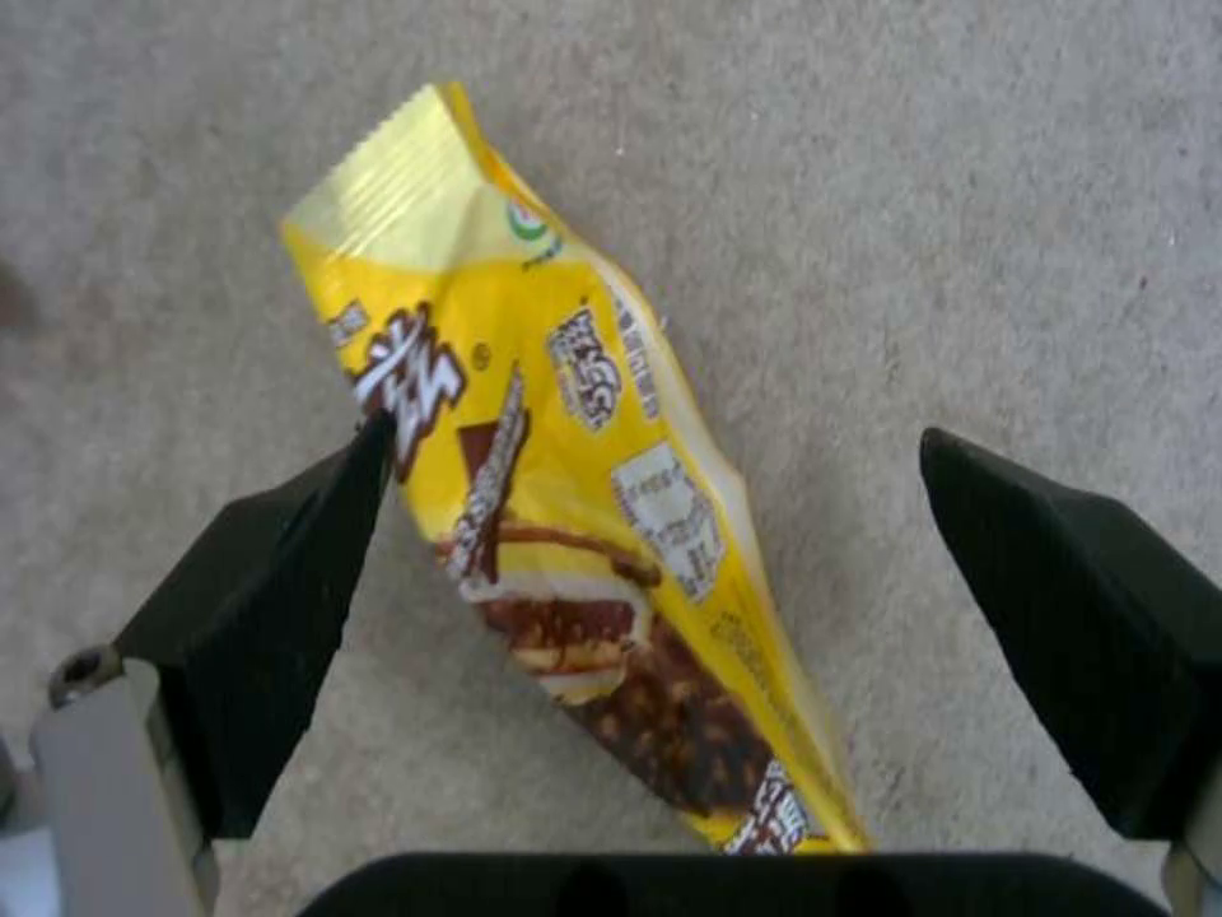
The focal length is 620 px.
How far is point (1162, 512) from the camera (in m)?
0.202
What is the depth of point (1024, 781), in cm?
20.1
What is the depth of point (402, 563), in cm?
15.4
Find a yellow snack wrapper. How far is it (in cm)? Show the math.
Pixel: (573, 511)
Edges: (449, 571), (710, 435)
Apparent size = sqrt((710 - 449)^2 + (571 - 435)^2) = 294 px
Physical size ≈ 6.8 cm
Distance from the camera = focal length * physical size / apparent size = 620 * 6.8 / 294 = 14.3 cm
